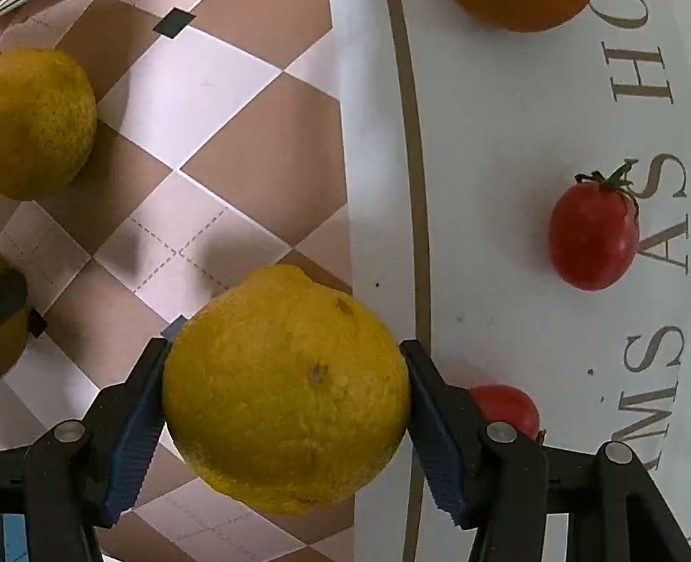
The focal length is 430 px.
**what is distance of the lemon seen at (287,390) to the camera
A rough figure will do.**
3 inches.

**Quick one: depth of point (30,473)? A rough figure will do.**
2 inches.

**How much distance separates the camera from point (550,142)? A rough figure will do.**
5 inches.

